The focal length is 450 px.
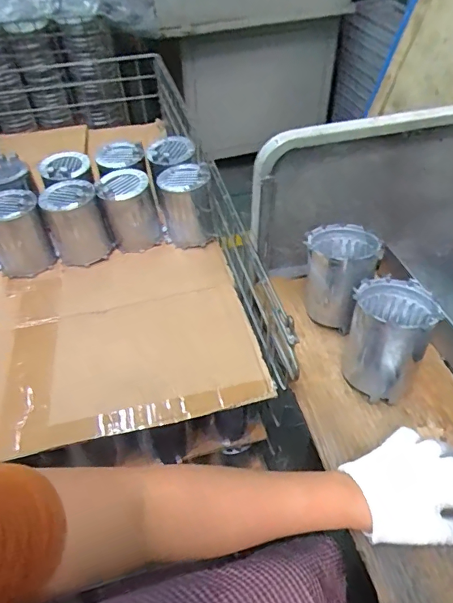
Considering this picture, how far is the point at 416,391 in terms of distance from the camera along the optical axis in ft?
1.86

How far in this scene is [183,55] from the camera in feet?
5.63

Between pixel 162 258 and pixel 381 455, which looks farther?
pixel 162 258

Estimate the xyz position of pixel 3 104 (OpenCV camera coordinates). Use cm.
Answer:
(-69.4, -61.3, 138.2)

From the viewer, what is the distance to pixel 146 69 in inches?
42.44

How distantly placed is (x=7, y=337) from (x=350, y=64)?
1.91 metres

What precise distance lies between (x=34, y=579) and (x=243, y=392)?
32.7 centimetres

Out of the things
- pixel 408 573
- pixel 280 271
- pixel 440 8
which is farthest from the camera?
pixel 440 8

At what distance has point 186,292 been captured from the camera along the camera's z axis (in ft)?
2.32

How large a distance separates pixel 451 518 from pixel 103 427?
1.277 ft

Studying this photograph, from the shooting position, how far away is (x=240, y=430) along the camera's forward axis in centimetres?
67.0

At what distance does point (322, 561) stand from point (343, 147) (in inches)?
23.45

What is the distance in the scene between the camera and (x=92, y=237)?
734 millimetres

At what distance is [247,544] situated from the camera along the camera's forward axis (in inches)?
15.97

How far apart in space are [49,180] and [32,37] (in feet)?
3.23

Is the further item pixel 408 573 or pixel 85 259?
pixel 85 259

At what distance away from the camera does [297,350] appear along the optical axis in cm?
58.9

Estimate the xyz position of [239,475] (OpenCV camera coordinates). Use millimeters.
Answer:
(12, 164, 418)

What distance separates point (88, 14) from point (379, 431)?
5.038 ft

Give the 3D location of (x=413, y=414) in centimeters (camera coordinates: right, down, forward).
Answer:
(22.6, 13.8, 54.0)

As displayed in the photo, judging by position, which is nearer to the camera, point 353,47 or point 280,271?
point 280,271

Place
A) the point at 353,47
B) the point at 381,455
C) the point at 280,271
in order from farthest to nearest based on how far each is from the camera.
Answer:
the point at 353,47, the point at 280,271, the point at 381,455

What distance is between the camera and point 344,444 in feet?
1.67
